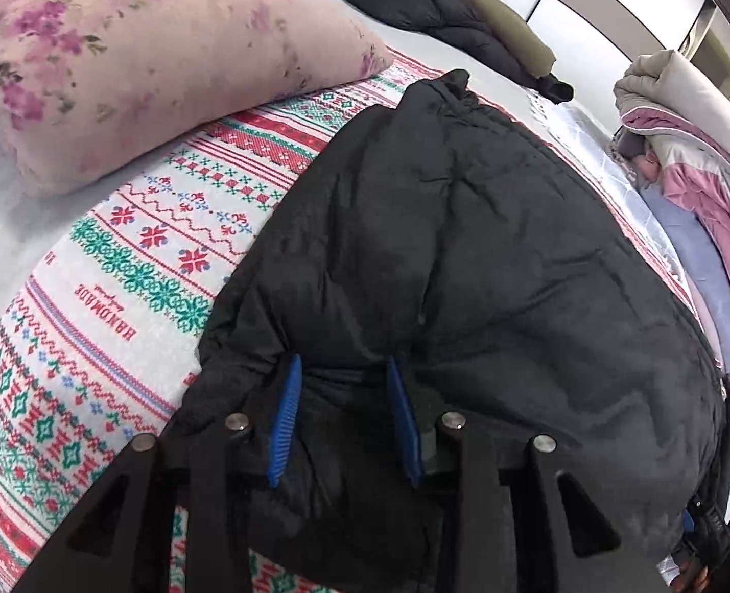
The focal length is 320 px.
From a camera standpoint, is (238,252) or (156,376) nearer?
(156,376)

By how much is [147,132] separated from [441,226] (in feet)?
0.513

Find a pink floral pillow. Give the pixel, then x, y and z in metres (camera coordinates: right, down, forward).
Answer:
[150, 60], at (-0.093, -0.106, 0.085)

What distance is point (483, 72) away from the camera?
46.3 cm

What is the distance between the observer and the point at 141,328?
11.5cm

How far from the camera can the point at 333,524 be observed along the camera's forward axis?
9.5cm

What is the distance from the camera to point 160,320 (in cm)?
12.0

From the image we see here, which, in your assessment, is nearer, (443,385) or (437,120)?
(443,385)

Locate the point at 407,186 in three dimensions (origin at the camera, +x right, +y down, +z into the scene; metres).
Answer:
(0.019, -0.047, 0.130)

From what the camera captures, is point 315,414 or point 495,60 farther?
point 495,60

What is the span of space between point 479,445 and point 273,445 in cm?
5.0

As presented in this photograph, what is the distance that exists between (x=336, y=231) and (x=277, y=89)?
0.148 m

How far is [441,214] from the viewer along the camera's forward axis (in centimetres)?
13.0

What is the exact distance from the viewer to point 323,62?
19.3 centimetres

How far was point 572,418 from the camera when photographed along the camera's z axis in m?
0.109

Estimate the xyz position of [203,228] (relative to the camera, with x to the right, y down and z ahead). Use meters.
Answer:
(-0.086, -0.036, 0.149)

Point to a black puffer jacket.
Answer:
(482, 249)

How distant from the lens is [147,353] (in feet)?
0.368

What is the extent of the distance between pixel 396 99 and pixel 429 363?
0.279m
